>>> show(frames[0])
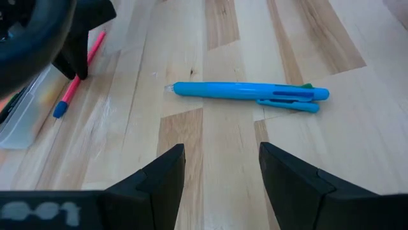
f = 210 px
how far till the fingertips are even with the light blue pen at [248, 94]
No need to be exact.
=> 67 mm along the approach axis.
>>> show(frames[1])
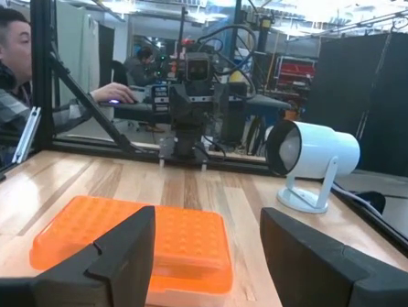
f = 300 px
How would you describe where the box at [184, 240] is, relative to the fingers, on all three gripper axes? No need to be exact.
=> 6 mm to the left, 134 mm down and 181 mm forward from the fingertips.
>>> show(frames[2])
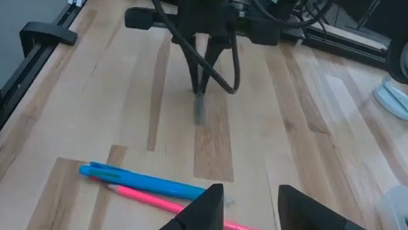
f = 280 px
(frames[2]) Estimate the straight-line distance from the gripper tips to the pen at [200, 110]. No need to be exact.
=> The gap is 270 mm.
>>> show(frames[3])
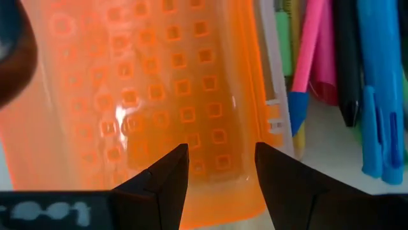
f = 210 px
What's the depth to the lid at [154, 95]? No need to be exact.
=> 134 mm from the camera.
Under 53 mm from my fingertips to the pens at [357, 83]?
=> No
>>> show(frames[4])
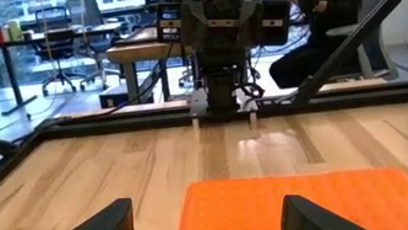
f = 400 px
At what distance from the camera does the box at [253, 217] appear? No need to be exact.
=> The camera is 321 mm from the box at [253, 217].
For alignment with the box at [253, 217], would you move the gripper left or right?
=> Right.
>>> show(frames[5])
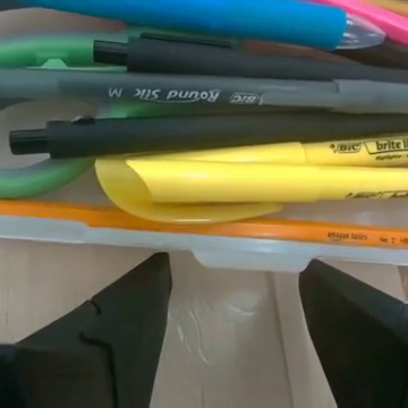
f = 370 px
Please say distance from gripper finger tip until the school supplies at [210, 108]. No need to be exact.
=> Distance is 48 mm.
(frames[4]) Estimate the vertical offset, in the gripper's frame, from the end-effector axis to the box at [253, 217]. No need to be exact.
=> Around 108 mm down, I think.
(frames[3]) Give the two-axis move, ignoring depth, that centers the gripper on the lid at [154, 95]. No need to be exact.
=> 44 mm to the left and 22 mm up.
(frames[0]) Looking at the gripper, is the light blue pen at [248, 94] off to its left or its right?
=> Right, judging by the image.
